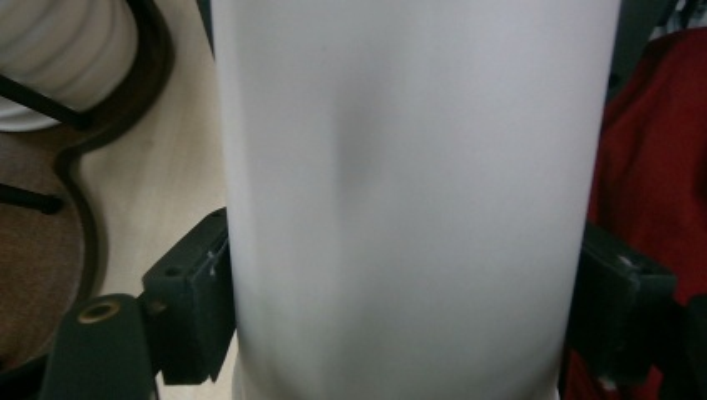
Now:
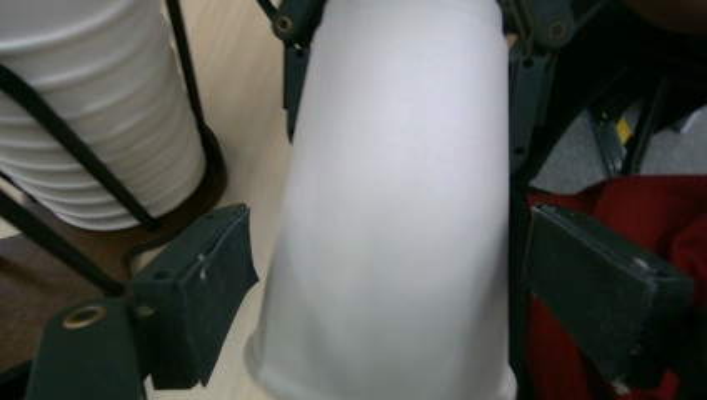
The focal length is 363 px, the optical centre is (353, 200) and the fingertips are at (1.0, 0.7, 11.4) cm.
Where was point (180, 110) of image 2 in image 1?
out of view
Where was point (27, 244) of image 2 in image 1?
out of view
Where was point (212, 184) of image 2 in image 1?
[152, 59]
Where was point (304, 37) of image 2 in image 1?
out of view
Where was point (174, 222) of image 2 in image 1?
[109, 117]
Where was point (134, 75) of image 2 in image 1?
out of view
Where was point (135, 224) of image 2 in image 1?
[56, 122]
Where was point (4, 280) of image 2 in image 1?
out of view
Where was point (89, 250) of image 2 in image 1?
[9, 157]
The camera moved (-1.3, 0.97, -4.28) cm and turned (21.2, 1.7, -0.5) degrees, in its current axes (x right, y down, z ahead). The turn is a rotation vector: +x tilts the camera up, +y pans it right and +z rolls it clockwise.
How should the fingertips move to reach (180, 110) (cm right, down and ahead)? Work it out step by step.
Same point in image 1: out of view, so can't triangulate
Depth by eye ≈ 17.8 cm
Right of the camera = (x − centre x) × depth / focal length = (180 − 353) × 17.8 / 363 = -8.5 cm
Down from the camera = (y − centre y) × depth / focal length = (110 − 200) × 17.8 / 363 = -4.4 cm
From the fingertips = (right, down, depth) − fingertips = (-8.5, -4.4, 17.8) − (1.0, 0.7, 11.4) = (-9.5, -5.1, 6.4) cm
Between the fingers? no
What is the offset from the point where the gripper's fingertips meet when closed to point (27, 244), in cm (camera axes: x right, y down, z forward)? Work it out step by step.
Same point in image 1: out of view, so can't triangulate
Depth by eye ≈ 18.5 cm
Right of the camera ≈ -16.8 cm
Down from the camera ≈ 2.3 cm
From the fingertips = (right, down, depth) − fingertips = (-16.8, 2.3, 18.5) − (1.0, 0.7, 11.4) = (-17.8, 1.6, 7.1) cm
Between the fingers? no
